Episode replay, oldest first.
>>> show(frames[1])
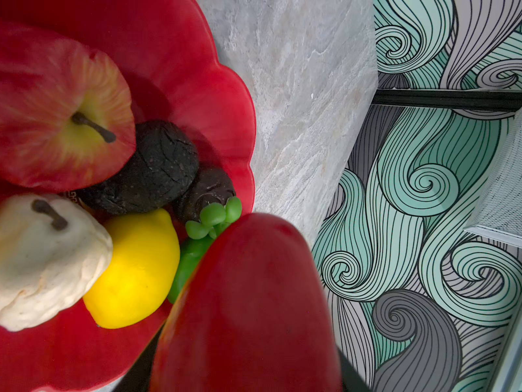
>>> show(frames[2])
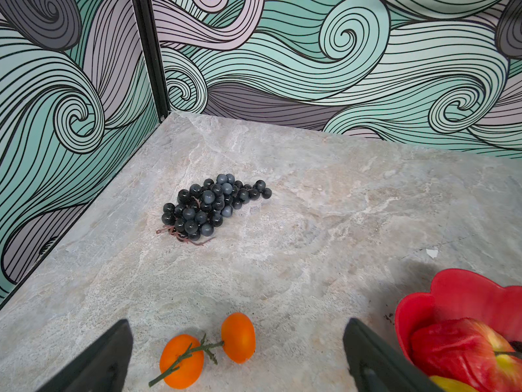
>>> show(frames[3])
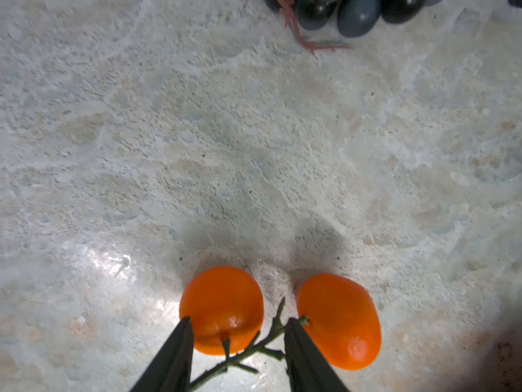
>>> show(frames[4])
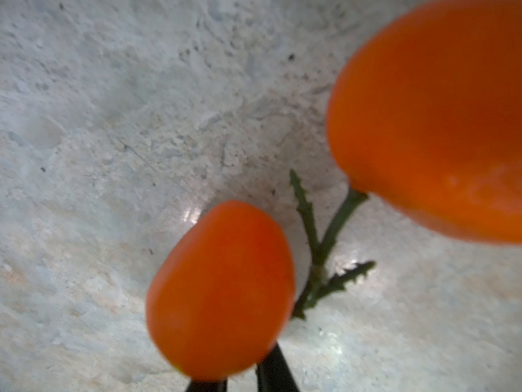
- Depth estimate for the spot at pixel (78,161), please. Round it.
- 8 cm
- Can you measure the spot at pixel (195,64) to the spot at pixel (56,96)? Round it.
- 5 cm
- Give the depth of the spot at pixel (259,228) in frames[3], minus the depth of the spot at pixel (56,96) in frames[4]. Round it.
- 6 cm
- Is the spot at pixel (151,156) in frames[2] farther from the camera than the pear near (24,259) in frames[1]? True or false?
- true
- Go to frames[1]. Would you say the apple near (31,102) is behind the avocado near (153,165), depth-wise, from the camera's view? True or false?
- false
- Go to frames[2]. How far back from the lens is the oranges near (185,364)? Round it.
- 20 cm
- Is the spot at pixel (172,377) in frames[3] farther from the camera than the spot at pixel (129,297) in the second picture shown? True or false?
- false
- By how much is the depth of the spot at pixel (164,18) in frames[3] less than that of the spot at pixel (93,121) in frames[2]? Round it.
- 29 cm
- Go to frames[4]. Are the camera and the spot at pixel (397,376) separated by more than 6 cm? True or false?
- true
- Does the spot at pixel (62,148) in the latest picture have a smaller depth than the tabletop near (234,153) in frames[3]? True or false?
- true
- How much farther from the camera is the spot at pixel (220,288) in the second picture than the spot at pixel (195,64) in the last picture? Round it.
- 22 cm
